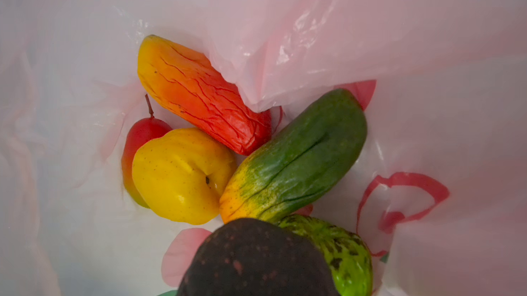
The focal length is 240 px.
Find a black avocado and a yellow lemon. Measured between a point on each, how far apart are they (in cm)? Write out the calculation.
Black avocado: pixel (256, 293), depth ≈ 6.6 cm
Yellow lemon: pixel (177, 175), depth ≈ 16.3 cm
Difference across the image ≈ 6.0 cm
Depth difference = 16.3 − 6.6 = 9.7 cm
Distance = √(difference across the image² + depth difference²) = √(6.0² + 9.7²) = 11.4 cm
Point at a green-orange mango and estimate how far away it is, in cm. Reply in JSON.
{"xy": [296, 160], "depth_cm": 13.4}
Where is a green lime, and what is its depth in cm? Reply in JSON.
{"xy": [344, 264], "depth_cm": 14.1}
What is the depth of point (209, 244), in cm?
8.1
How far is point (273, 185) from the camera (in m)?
0.143
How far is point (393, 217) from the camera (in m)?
0.155
